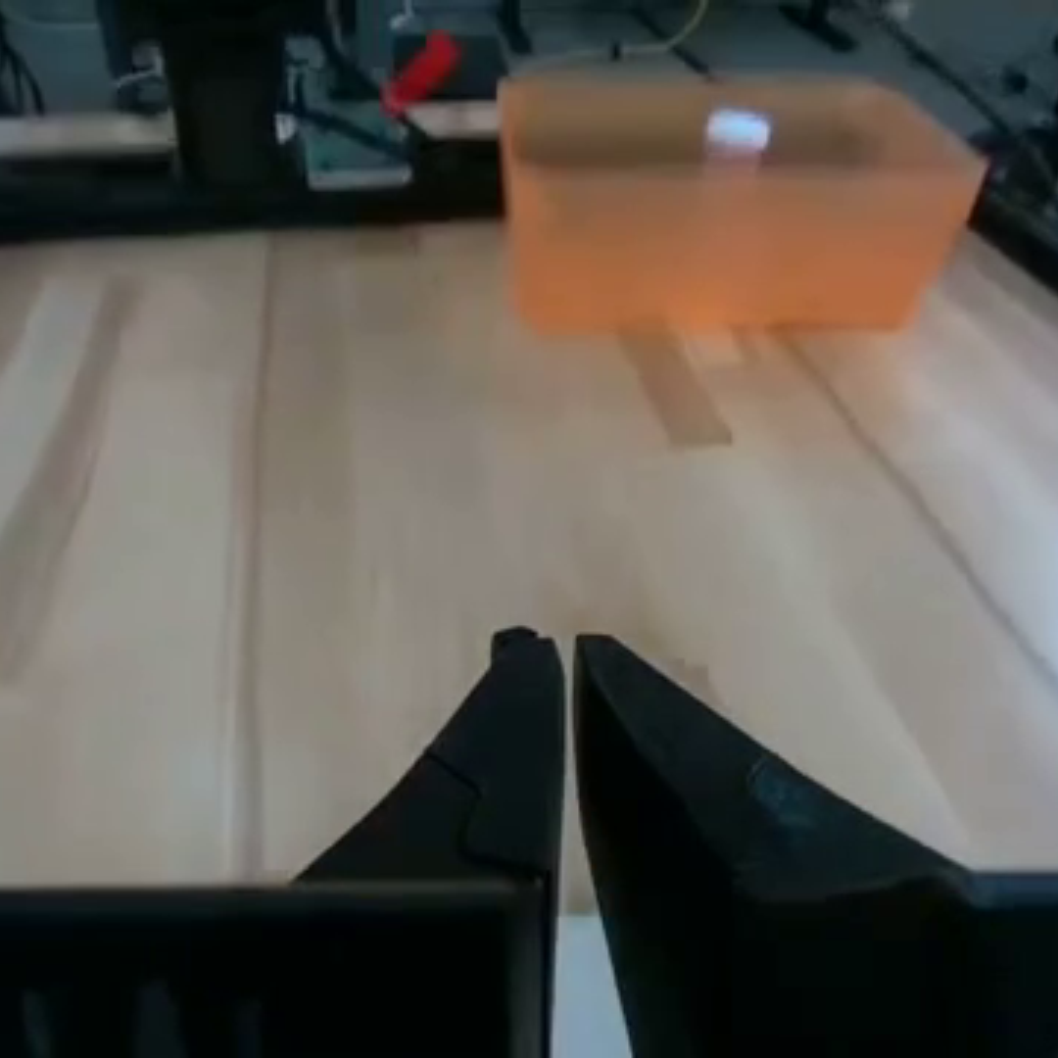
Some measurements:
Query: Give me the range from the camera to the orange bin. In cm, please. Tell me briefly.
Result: Depth: 36.5 centimetres.
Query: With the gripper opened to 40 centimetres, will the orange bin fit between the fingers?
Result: yes
